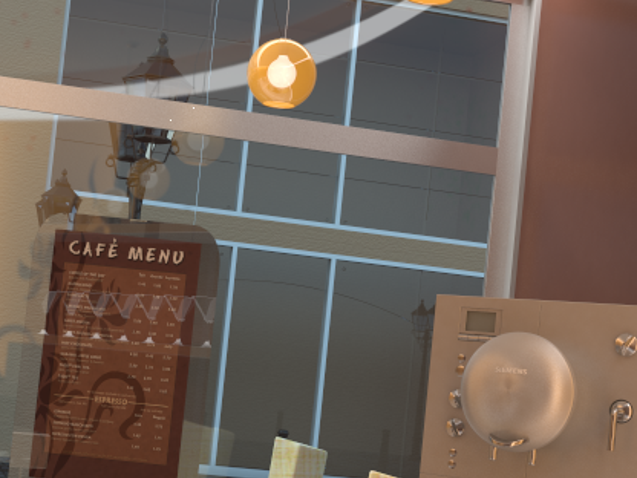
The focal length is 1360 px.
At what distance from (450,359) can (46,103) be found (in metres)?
5.11

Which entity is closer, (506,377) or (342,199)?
(506,377)

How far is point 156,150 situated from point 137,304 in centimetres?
486

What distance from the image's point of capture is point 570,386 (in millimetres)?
1542

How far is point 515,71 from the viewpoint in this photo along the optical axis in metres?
7.19

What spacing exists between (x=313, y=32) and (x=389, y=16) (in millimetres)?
417

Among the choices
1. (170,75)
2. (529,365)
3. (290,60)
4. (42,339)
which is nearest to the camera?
(529,365)

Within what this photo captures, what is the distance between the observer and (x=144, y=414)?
1.83m

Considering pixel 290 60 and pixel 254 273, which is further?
pixel 254 273

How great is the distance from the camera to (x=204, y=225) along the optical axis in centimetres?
668

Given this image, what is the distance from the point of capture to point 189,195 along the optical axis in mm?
6673

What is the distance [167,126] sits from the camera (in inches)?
262

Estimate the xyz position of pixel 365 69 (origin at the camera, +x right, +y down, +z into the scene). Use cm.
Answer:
(23, -85, 698)

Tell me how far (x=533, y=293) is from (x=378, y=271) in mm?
769

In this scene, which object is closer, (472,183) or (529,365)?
(529,365)

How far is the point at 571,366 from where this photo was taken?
1556 mm

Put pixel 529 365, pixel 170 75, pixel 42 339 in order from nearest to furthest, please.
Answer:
pixel 529 365 < pixel 42 339 < pixel 170 75

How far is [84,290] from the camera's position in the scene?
1845 millimetres

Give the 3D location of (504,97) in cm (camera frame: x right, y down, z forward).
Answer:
(95, -73, 717)

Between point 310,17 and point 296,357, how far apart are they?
5.61 ft

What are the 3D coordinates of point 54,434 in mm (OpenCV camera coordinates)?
(-360, 266, 1822)

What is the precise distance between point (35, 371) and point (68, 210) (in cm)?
475

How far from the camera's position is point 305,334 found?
6.78 meters
